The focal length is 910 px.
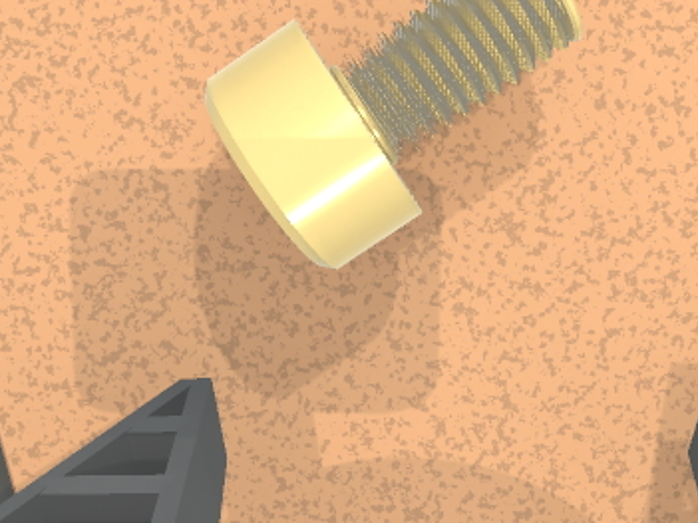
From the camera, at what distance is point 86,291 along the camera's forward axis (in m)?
0.142

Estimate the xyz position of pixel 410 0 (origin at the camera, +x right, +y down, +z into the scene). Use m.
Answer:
(0.009, -0.038, 0.135)

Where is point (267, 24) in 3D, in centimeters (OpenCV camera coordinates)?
(-1.2, -3.5, 13.6)

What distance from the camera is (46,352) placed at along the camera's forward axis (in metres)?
0.144

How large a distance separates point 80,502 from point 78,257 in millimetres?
44

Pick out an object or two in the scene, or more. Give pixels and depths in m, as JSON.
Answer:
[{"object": "bolt", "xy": [432, 62], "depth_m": 0.115}, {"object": "box", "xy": [563, 217], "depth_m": 0.138}]

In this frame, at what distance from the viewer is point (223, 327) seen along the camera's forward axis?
0.467 ft

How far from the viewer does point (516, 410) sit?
142 mm

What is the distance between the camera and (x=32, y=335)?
144mm

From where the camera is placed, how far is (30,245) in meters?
0.142

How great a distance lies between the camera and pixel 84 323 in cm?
14.3

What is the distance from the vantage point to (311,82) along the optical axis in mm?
108

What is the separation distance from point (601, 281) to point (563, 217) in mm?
11
